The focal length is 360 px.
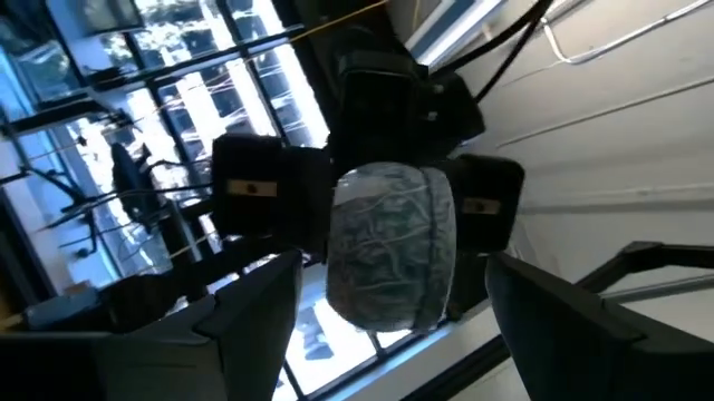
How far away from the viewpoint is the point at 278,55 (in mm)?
3341

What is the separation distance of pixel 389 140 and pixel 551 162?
2.72 metres

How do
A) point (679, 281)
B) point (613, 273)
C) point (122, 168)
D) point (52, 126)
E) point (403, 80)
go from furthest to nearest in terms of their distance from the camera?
point (122, 168) → point (52, 126) → point (613, 273) → point (679, 281) → point (403, 80)

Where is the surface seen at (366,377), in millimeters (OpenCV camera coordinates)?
(56, 1604, 3327)

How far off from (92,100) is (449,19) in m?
1.85

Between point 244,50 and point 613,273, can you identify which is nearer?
point 613,273

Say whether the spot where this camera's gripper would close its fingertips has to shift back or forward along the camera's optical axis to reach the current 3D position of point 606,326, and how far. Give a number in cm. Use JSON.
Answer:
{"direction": "back", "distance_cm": 4.8}

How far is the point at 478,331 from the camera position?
3.38 m

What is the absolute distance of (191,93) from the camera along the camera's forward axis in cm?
314.8

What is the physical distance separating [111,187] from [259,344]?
3.23 metres

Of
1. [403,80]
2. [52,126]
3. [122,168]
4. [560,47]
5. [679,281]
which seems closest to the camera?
[403,80]

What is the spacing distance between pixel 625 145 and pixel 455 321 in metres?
2.17

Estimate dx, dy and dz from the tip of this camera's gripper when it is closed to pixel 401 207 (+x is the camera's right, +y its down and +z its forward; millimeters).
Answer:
(3, -18, 3)

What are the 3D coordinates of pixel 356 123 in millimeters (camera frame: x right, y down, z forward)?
(-2, -50, 224)

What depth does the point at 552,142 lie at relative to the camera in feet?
8.19

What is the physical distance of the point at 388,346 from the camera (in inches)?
139.35

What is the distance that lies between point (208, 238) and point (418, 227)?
3.452 ft

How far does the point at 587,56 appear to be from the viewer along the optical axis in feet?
6.62

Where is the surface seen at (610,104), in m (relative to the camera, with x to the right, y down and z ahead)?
(1.431, -0.572, 2.040)

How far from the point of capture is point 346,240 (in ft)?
0.37

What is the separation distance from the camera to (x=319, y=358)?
3.37 meters

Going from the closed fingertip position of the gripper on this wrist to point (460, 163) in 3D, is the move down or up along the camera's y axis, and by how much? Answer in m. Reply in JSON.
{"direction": "up", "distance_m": 0.043}

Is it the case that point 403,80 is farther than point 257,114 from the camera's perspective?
No

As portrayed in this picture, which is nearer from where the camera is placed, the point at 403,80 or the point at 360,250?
the point at 360,250

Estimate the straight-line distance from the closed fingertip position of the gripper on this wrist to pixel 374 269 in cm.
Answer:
0.6

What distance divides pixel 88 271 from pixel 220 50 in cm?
206.5

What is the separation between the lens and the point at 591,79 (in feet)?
6.82
